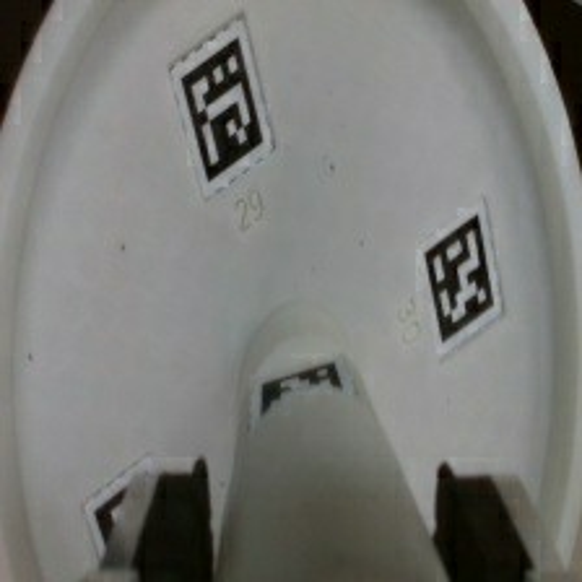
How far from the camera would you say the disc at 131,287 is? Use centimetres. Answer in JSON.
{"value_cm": 14.0}
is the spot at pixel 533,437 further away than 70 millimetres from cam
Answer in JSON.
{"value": true}
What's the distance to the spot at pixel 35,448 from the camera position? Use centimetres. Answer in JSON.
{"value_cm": 14.1}
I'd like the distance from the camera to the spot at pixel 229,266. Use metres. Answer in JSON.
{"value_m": 0.142}
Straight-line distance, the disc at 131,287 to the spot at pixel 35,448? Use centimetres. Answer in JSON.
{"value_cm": 4.6}
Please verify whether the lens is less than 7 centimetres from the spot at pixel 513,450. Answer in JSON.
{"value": false}
